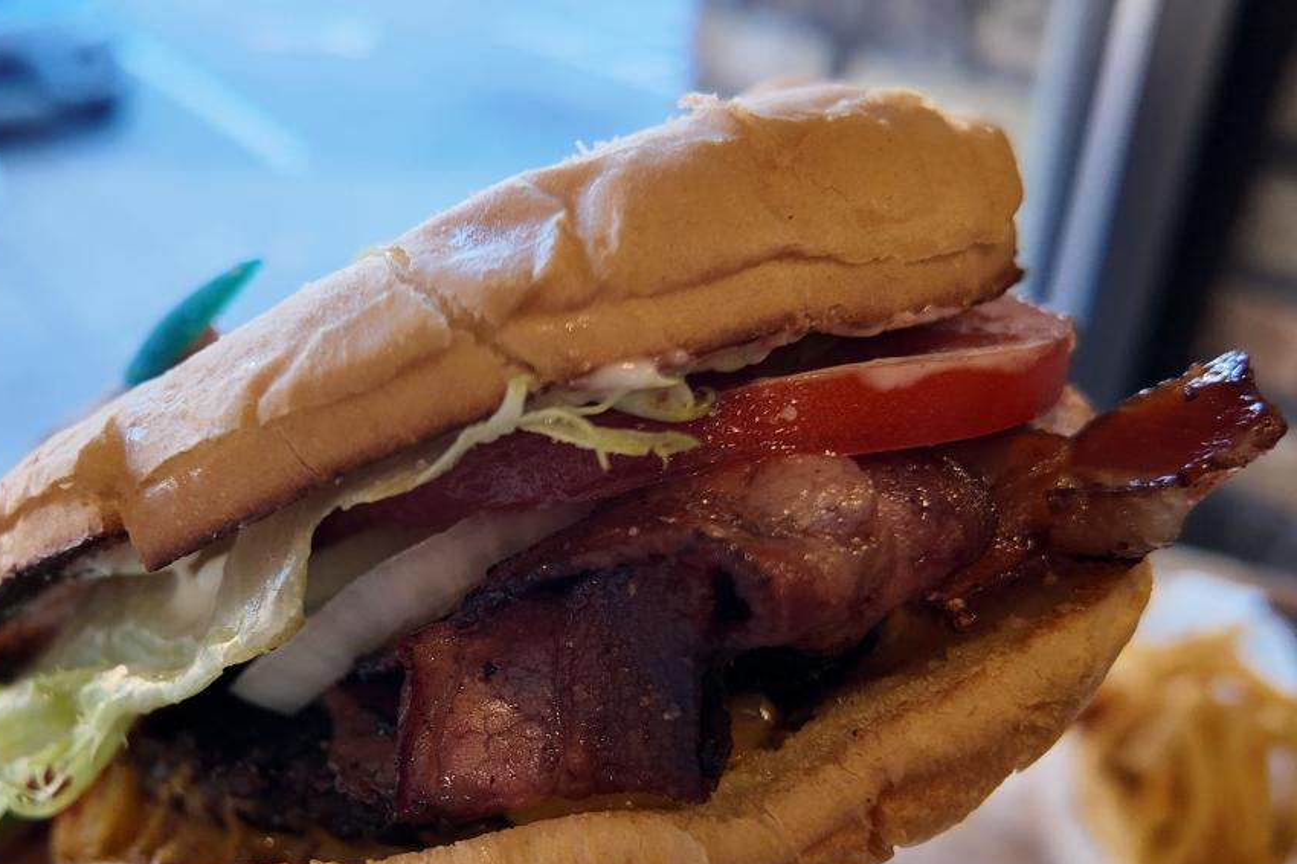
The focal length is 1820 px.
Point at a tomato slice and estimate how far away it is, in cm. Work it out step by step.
Pixel: (786, 412)
Edge pixels: (322, 528), (1067, 345)
Size in the image = √((1067 − 322)² + (528 − 345)²) = 767 px
True size ≈ 7.7 cm
Depth = focal length × true size ÷ size in the image = 1820 × 7.7 ÷ 767 = 18.3 cm
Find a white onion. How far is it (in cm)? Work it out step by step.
Pixel: (392, 603)
Edge pixels: (243, 698), (582, 506)
Size in the image = √((582 − 243)² + (698 − 506)²) = 390 px
True size ≈ 4.1 cm
Depth = focal length × true size ÷ size in the image = 1820 × 4.1 ÷ 390 = 19.1 cm
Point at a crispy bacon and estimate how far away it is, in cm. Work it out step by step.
Pixel: (702, 609)
Edge pixels: (162, 783), (1270, 408)
Size in the image = √((1270 − 162)² + (783 − 408)²) = 1170 px
True size ≈ 11.8 cm
Depth = focal length × true size ÷ size in the image = 1820 × 11.8 ÷ 1170 = 18.4 cm
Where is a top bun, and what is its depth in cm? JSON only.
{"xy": [522, 307], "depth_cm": 17.2}
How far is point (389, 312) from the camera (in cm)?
17.3
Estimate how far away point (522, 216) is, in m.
0.177
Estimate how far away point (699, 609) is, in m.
0.178
